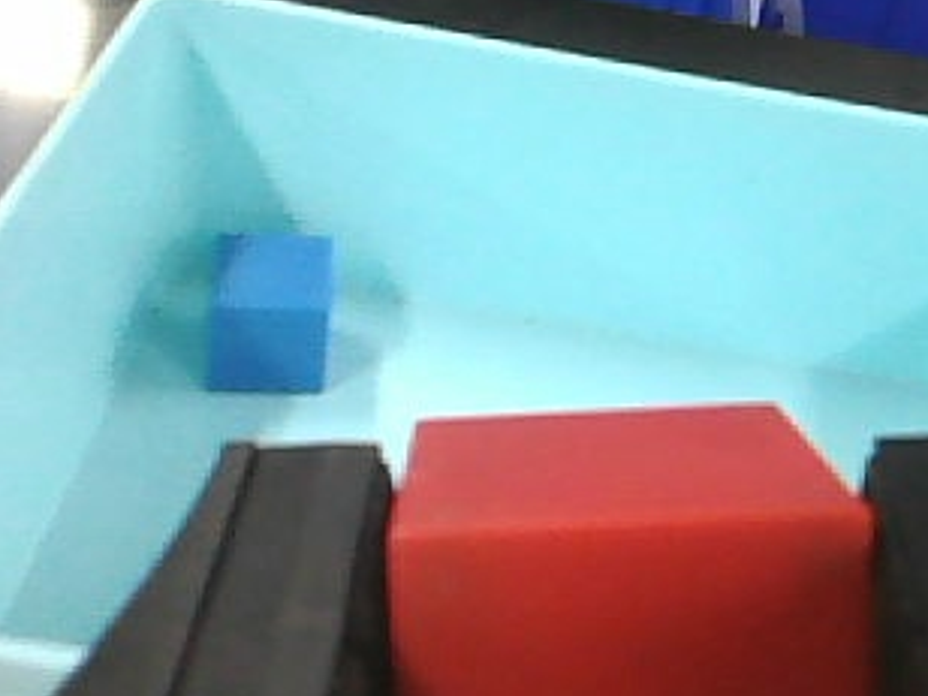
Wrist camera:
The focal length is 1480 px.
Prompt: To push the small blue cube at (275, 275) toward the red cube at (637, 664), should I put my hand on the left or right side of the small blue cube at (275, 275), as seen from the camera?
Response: left

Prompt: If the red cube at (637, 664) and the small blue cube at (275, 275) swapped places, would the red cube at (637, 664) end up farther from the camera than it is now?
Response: yes

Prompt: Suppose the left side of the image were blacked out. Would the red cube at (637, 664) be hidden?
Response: no

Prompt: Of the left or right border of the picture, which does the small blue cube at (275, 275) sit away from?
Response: right

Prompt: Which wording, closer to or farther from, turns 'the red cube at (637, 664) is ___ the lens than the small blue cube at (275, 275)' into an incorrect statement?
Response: farther from

